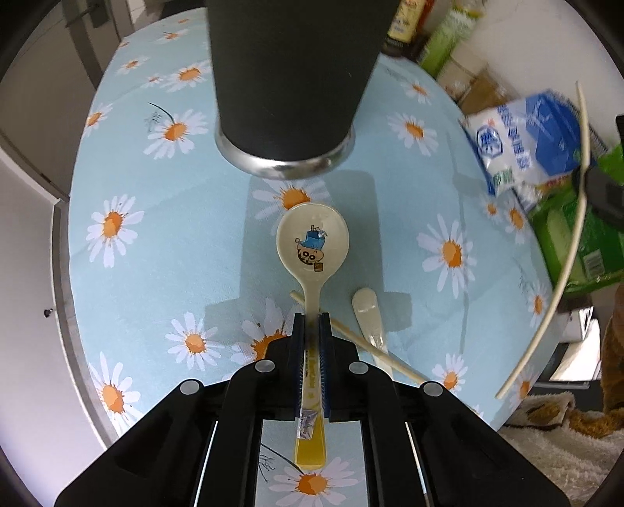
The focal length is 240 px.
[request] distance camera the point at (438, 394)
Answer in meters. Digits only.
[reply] 0.061
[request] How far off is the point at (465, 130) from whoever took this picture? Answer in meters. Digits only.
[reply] 0.228
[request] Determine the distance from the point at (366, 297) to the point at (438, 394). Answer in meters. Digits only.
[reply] 0.094
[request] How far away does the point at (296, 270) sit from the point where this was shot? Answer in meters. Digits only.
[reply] 0.135
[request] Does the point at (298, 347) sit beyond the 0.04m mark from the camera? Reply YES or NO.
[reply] YES
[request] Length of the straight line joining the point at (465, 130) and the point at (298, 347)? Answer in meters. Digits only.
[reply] 0.313
